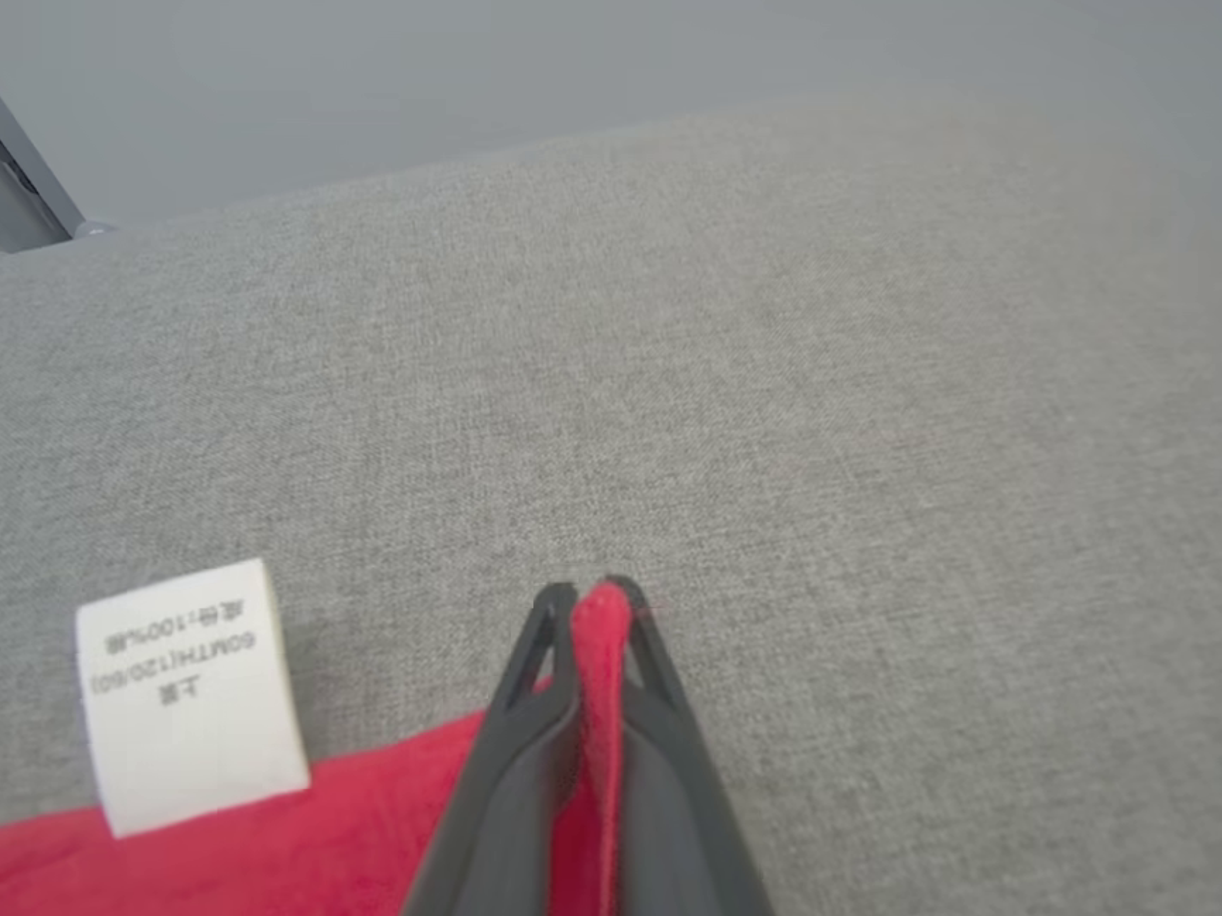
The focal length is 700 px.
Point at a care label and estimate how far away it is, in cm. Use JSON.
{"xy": [189, 695], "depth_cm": 8.9}
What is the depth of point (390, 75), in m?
0.44
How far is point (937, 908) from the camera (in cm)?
8.7
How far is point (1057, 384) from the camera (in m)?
0.14
